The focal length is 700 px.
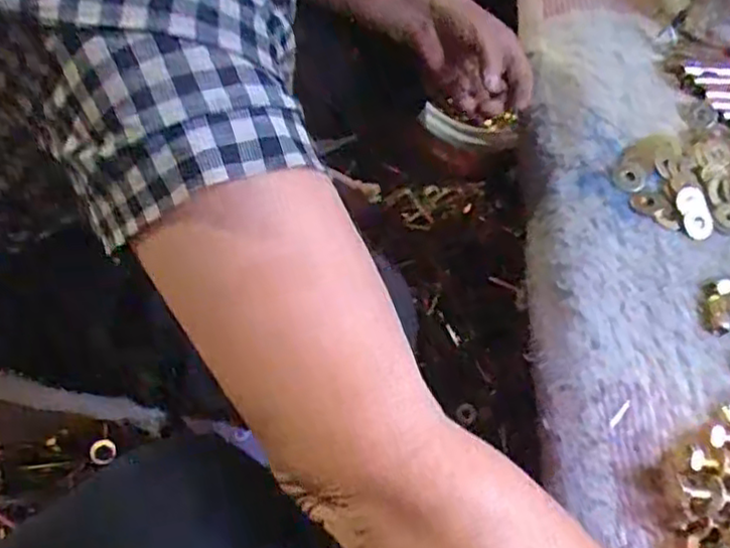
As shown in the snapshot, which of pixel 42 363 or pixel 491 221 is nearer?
pixel 42 363

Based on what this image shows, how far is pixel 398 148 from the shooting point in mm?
1017

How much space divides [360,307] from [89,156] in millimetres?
131

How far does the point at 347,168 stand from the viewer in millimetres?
1040

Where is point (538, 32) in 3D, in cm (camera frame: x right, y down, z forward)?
(16.8, -23.3, 67.0)

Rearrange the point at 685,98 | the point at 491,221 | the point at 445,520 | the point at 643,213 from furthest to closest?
the point at 491,221 > the point at 685,98 > the point at 643,213 > the point at 445,520

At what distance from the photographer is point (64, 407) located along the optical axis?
2.178 ft

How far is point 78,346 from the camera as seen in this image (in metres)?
0.60

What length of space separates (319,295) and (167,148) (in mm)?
83

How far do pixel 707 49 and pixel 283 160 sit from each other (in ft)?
1.65

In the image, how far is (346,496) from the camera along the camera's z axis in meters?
0.27

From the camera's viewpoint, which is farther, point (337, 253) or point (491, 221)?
point (491, 221)

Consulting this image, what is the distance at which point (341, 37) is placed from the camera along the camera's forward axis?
0.68 meters

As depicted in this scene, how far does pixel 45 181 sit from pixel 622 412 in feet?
1.25

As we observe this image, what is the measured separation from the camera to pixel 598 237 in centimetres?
51.5

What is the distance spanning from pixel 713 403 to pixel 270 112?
1.118 ft

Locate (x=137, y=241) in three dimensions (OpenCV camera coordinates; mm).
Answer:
(-96, -14, 301)

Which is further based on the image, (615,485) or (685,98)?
(685,98)

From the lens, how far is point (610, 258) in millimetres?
503

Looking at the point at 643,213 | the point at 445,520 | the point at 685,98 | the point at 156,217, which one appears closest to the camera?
the point at 445,520

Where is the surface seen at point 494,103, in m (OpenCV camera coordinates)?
(0.112, -0.147, 0.598)

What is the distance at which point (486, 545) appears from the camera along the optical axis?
0.25 metres

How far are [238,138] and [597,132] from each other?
39.2 centimetres
